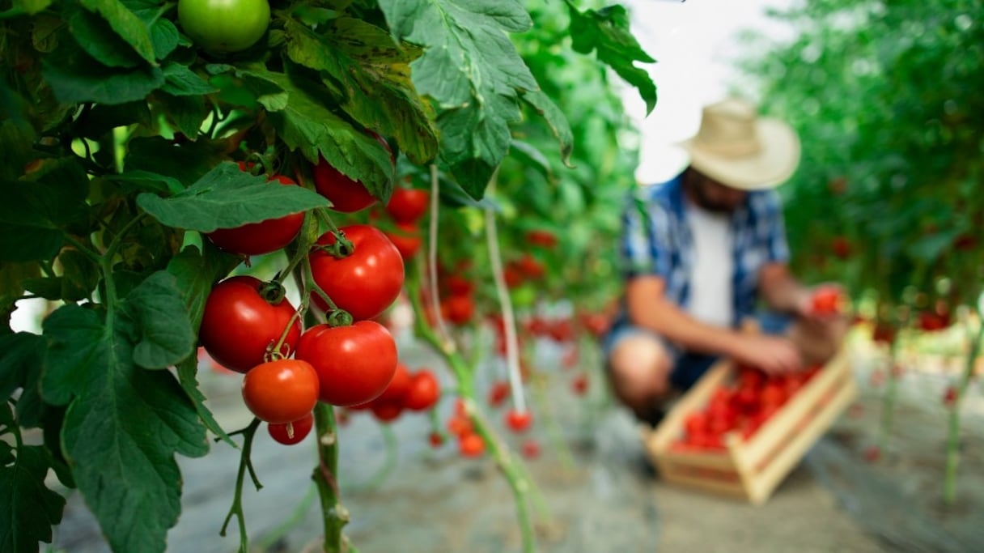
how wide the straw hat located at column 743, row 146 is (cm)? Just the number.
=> 29
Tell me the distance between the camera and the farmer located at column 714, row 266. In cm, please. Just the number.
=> 229
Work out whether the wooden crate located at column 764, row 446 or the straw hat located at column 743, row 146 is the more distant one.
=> straw hat
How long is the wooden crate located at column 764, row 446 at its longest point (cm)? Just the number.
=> 47
